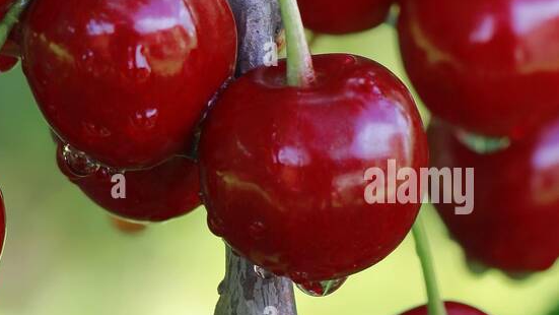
How much jaw opening does the red cherry seen at (312, 167) require (centimetres)? A rough figure will do.
Around 2 cm across.
Let me know the depth of the red cherry seen at (312, 167). Report lengths in centimetres. A rough figure will do.
Approximately 22 cm.
